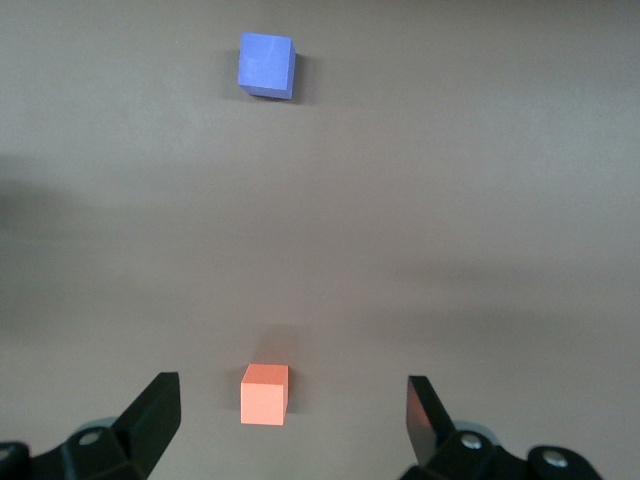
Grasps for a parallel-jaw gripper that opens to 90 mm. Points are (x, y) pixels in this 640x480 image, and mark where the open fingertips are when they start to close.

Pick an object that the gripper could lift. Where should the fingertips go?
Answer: [[237, 65], [299, 71]]

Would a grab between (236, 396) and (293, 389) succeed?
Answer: Yes

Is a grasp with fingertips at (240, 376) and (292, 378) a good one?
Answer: Yes

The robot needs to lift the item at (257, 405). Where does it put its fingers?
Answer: [[238, 391], [293, 394]]

